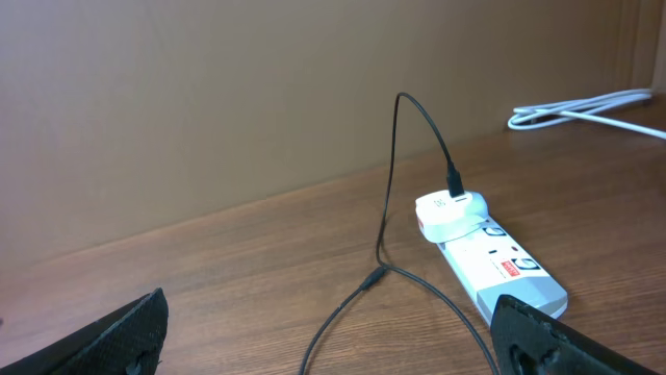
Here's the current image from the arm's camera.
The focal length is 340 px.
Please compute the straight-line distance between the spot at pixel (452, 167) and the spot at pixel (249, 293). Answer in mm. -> 279 millimetres
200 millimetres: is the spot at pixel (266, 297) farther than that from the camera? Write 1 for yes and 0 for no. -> 1
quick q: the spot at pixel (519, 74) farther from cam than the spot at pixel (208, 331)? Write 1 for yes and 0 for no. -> 1
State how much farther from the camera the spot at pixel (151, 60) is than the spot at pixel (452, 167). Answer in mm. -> 194 millimetres
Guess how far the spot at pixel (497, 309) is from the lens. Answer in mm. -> 92 millimetres
